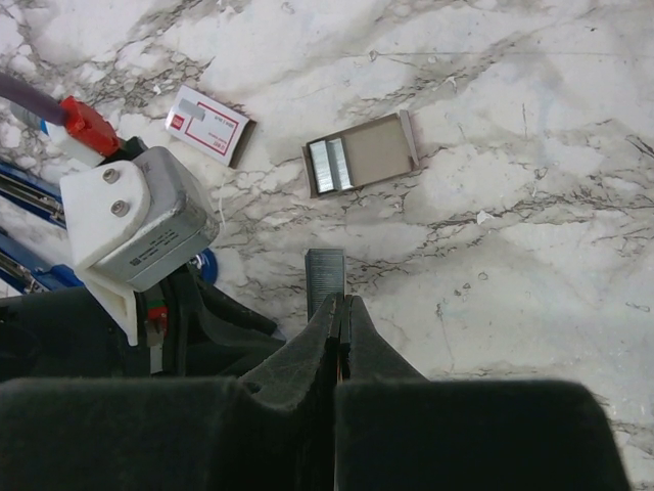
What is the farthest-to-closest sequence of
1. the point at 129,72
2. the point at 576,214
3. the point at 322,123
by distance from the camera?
the point at 129,72, the point at 322,123, the point at 576,214

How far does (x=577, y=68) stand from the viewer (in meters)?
0.252

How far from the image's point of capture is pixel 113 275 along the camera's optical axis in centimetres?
17.0

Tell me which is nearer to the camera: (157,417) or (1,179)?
(157,417)

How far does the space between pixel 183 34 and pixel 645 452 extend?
432 millimetres

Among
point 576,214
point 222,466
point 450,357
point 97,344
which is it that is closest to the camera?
point 222,466

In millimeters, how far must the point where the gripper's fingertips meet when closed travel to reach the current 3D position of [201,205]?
69

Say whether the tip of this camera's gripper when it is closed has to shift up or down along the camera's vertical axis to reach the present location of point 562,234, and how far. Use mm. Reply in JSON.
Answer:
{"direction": "up", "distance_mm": 26}

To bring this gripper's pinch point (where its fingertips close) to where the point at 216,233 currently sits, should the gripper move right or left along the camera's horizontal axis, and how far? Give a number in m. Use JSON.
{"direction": "left", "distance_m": 0.050}

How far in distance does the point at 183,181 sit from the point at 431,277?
174mm

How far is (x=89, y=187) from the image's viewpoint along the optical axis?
6.84 inches

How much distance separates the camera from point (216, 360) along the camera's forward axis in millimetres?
230

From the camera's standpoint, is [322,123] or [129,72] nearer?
[322,123]

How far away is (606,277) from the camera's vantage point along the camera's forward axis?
244mm

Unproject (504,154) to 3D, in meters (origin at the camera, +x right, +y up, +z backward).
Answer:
(0.111, 0.056, -0.268)

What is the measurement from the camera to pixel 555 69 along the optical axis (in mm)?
257

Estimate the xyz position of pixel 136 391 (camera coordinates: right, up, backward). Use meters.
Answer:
(-0.015, -0.011, -0.035)

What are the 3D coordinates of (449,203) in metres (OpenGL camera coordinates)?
(0.079, 0.027, -0.281)

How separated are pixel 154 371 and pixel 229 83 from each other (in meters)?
0.230

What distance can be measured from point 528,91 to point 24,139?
17.33 inches

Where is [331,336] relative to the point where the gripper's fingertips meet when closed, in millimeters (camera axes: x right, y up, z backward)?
(-6, -1, 45)

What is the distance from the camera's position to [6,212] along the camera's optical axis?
1.451 ft

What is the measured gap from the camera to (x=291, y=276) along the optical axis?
1.063 ft

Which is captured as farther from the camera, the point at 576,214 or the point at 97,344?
the point at 576,214

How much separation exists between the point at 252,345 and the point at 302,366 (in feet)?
0.569

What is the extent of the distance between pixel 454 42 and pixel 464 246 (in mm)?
132

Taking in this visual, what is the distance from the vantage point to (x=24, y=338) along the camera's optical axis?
0.193m
